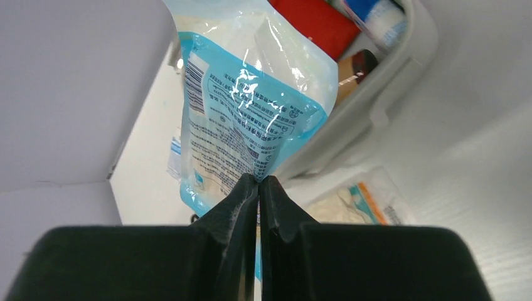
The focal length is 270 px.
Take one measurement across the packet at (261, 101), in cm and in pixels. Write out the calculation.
Actual span ≈ 8.2 cm
Endpoints: (183, 108), (336, 95)
Span in pixels = √((336 - 183)² + (108 - 95)²) = 154 px
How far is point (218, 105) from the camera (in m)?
0.135
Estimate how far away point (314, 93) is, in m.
0.122
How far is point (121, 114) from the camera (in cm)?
70.6
